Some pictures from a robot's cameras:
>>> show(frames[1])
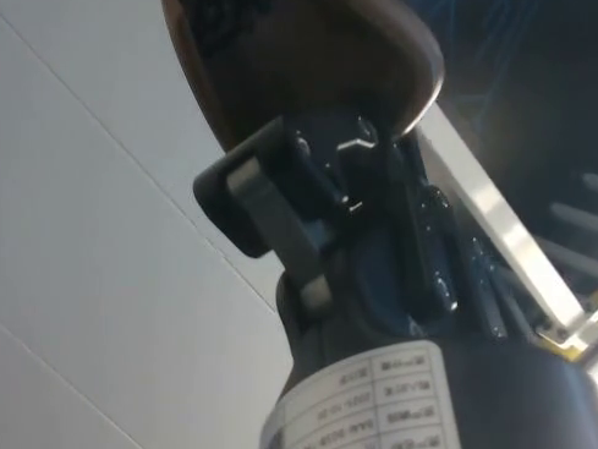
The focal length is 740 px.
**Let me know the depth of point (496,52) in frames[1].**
approximately 262 cm

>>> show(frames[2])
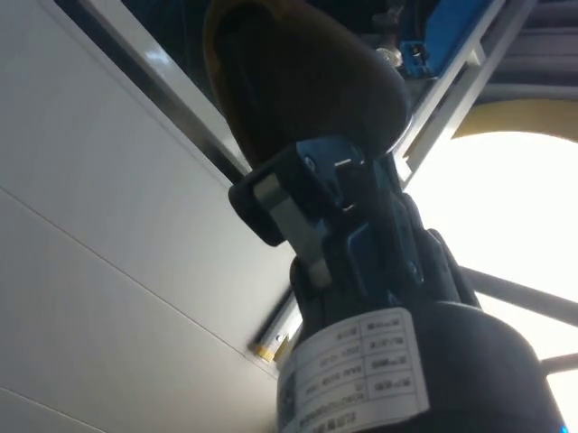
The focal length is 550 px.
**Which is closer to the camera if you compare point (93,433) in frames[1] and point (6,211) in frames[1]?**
point (6,211) in frames[1]

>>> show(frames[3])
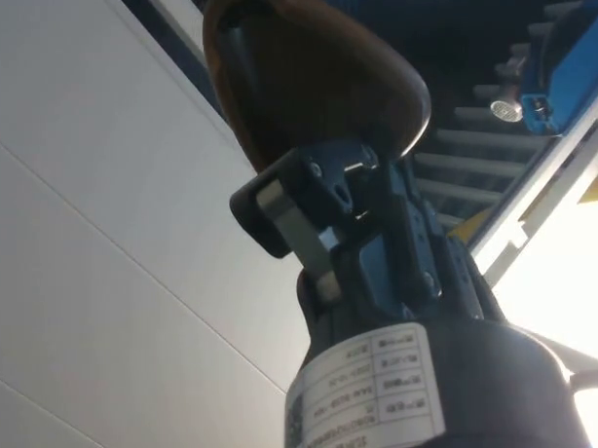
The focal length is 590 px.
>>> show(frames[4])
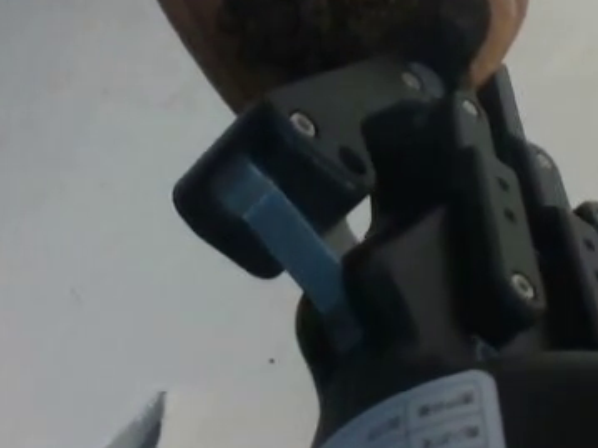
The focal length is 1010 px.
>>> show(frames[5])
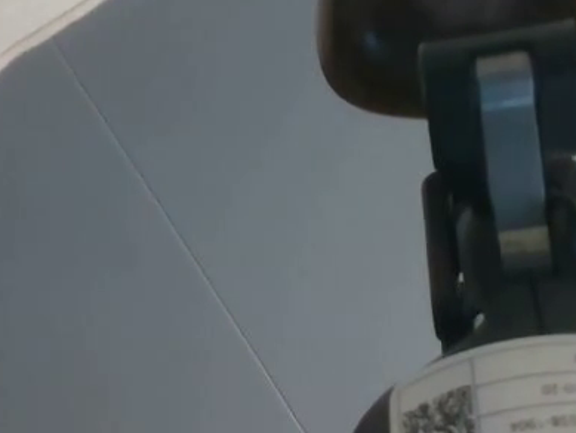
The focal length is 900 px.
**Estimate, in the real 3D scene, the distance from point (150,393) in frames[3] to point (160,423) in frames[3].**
approximately 10 cm

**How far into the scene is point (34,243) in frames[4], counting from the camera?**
approximately 47 cm

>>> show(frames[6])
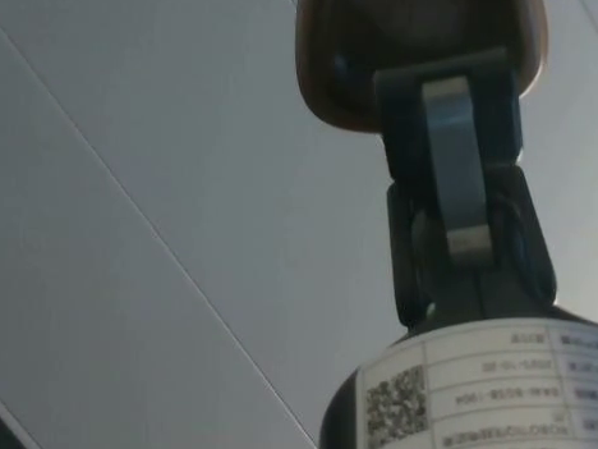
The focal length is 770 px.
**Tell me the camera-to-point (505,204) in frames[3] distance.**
approximately 272 cm

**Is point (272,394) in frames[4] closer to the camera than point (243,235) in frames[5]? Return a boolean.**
true

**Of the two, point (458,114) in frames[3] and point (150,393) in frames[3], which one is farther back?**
point (458,114) in frames[3]

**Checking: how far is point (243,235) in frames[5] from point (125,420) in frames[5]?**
approximately 24 cm

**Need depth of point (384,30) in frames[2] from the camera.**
approximately 252 cm

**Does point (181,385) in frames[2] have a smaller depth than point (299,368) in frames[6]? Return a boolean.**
false

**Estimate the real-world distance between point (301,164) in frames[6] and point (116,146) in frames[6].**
approximately 24 cm

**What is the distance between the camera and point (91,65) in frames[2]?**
approximately 125 cm

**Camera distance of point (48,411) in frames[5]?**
approximately 100 cm

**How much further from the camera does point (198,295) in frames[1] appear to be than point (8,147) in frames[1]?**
approximately 26 cm

